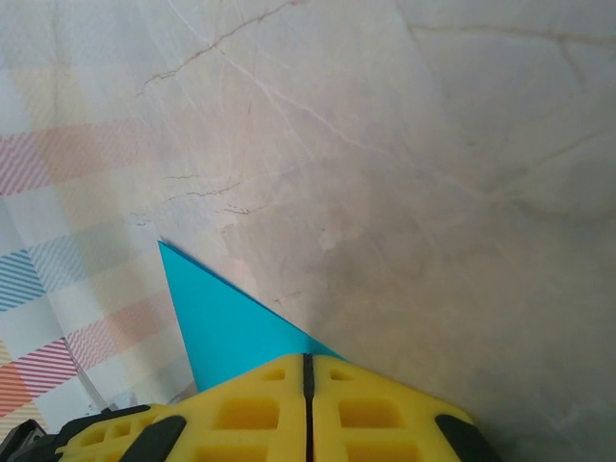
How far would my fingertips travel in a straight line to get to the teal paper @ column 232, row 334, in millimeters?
approximately 38 millimeters

